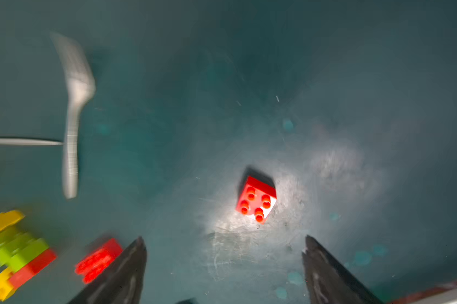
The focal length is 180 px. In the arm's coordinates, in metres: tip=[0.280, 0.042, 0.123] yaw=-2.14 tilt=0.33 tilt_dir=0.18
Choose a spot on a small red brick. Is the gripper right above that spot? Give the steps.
Small red brick: pixel (257, 199)
Going straight down, the gripper lands at: (243, 173)
Gap right in the image ≈ 0.016 m
Gap up in the image ≈ -0.019 m
Image right, in the arm's axes = (cos(yaw), sin(yaw)) = (cos(-2.14), sin(-2.14)) = (-0.539, -0.842)
Image up, in the arm's axes = (-sin(yaw), cos(yaw)) = (0.842, -0.539)
Move = gap right * image right + gap up * image up = 0.016 * (-0.539, -0.842) + (-0.019) * (0.842, -0.539) = (-0.025, -0.003) m
Goal = tip + move = (0.280, 0.042) + (-0.025, -0.003) = (0.255, 0.039) m
Distance to move = sqrt((-0.025)^2 + (-0.003)^2) = 0.025 m
Lined up (within 0.02 m)? 0.025 >= 0.02, so no
